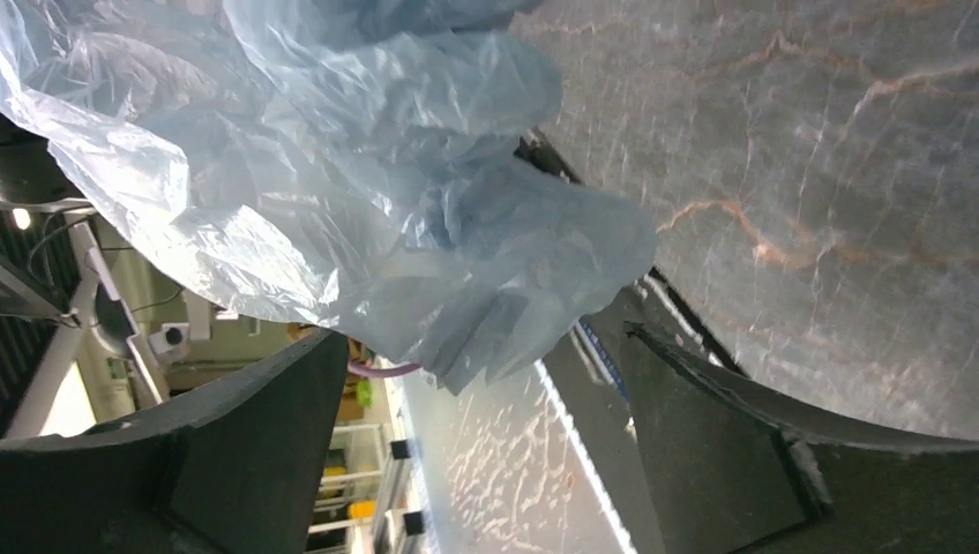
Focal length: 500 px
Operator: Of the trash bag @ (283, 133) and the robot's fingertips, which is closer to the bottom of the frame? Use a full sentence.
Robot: The robot's fingertips are closer to the bottom edge than the trash bag @ (283, 133).
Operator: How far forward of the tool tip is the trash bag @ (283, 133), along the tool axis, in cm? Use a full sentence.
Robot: Counting only the direction the gripper points, the trash bag @ (283, 133) is ahead of the jaw tips by 1.5 cm.
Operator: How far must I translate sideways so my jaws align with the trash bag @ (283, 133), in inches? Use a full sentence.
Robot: With respect to the gripper tips, the lateral displacement of the trash bag @ (283, 133) is 1.7 in left.
